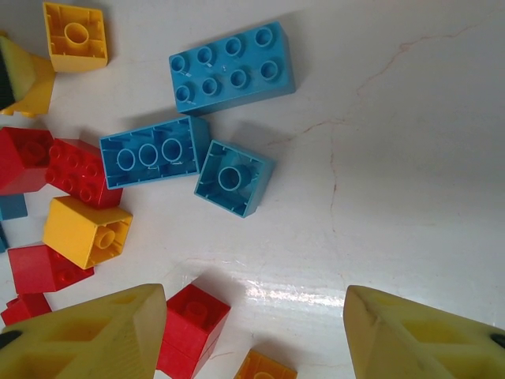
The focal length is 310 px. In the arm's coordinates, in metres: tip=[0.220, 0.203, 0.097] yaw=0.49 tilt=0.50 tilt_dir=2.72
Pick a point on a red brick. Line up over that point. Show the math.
Red brick: pixel (189, 324)
Going straight down, the gripper lands at: (302, 238)
Error right in the picture ≈ -0.055 m
Error up in the picture ≈ -0.046 m
Picture right, in the arm's axes = (cos(yaw), sin(yaw)) = (cos(0.49), sin(0.49)) = (0.882, 0.471)
Picture up, in the arm's axes = (-sin(yaw), cos(yaw)) = (-0.471, 0.882)
Move = error right * picture right + error up * picture up = -0.055 * (0.882, 0.471) + (-0.046) * (-0.471, 0.882) = (-0.027, -0.066) m
New position = tip + move = (0.220, 0.203) + (-0.027, -0.066) = (0.193, 0.137) m
Length of the move = sqrt((-0.027)^2 + (-0.066)^2) = 0.071 m
Already lined up (within 0.02 m)? 0.071 >= 0.02, so no
